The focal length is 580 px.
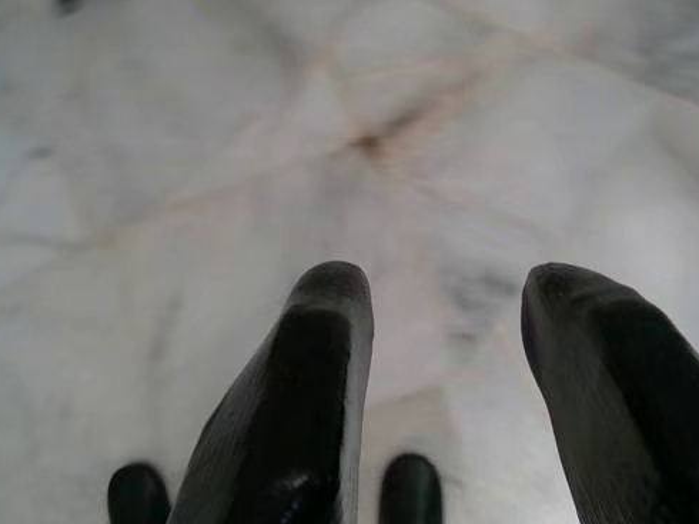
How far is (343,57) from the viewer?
2.625ft

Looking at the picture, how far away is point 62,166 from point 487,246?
0.610 m

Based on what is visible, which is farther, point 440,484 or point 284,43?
point 284,43

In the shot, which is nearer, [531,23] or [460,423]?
[460,423]

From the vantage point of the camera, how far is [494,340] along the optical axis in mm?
663

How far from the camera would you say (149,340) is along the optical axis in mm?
750

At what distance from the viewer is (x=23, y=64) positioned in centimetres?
87.4

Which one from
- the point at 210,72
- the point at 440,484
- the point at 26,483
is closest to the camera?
the point at 440,484

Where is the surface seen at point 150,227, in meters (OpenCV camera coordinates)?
(-0.273, -0.047, 0.797)

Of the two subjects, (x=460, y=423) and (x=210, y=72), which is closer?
(x=460, y=423)

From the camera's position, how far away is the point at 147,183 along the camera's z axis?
810 mm

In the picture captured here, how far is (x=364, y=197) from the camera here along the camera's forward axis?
0.744 metres

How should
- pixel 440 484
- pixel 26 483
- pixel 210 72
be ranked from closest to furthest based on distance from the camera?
pixel 440 484
pixel 26 483
pixel 210 72

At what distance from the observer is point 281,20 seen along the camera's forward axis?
0.823 meters

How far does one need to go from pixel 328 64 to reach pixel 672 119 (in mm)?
482

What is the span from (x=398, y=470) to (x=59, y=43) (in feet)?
2.563

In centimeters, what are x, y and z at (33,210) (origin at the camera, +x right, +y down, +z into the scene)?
(-45.1, -7.3, 83.3)

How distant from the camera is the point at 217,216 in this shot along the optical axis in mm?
783

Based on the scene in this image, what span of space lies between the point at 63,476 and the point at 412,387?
439 millimetres

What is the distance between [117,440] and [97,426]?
3.5 cm

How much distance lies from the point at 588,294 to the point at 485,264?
2.050 feet

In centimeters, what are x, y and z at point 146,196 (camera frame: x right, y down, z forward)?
(-28.3, -9.1, 80.7)

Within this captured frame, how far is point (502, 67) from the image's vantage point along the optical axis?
2.549 ft
